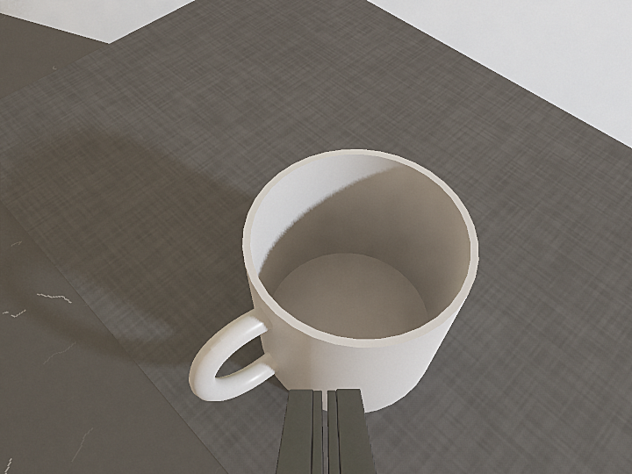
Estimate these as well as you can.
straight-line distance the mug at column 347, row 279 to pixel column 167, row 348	0.101 metres
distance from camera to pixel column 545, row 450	0.239 metres
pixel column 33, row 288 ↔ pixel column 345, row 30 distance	0.294 metres
